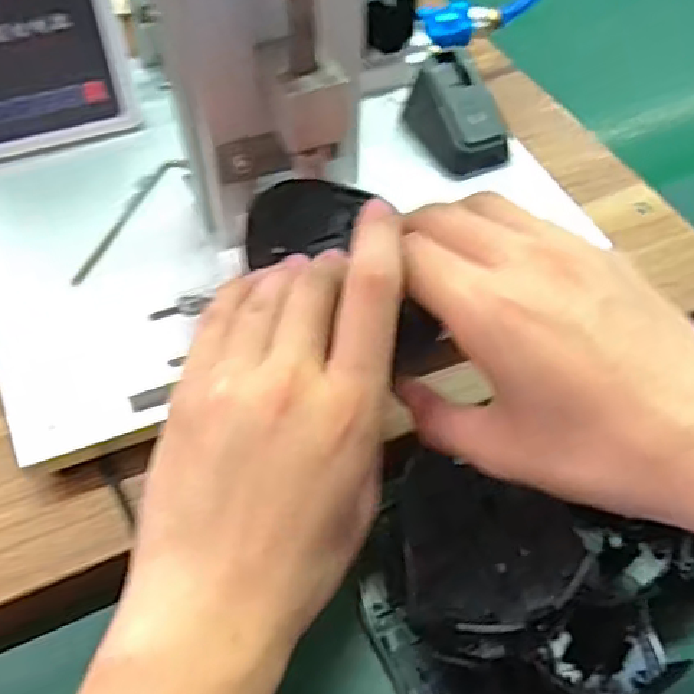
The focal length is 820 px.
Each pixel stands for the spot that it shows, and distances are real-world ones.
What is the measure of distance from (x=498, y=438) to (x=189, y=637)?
4.90 inches

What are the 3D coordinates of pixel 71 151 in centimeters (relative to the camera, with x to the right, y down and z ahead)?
(-15.3, -10.7, 46.9)

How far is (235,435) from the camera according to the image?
0.260 m

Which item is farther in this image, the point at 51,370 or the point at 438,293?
the point at 51,370

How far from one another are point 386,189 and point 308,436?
0.238m

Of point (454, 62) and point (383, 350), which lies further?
point (454, 62)

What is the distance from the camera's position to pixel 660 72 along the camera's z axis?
110.3 centimetres

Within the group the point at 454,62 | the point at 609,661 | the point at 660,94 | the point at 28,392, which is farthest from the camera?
the point at 660,94

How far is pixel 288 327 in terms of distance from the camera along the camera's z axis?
0.283 m

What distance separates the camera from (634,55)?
1.093 meters

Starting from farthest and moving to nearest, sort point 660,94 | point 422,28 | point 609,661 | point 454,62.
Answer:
point 660,94
point 422,28
point 454,62
point 609,661

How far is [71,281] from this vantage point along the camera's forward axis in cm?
40.8

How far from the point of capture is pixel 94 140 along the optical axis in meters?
0.475

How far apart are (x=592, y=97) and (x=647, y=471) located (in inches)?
38.22

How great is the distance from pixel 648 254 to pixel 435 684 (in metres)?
0.260

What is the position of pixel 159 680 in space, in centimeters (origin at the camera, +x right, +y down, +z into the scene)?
(-5.7, 10.1, 23.8)

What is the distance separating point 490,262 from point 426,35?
0.937 ft

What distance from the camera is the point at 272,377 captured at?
0.870 ft

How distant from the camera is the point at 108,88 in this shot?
46.4 cm

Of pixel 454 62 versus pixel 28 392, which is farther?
pixel 454 62

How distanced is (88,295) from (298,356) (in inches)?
6.88

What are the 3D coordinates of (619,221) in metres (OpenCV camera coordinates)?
(0.154, -0.070, 0.468)

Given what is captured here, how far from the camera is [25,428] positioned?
351 millimetres
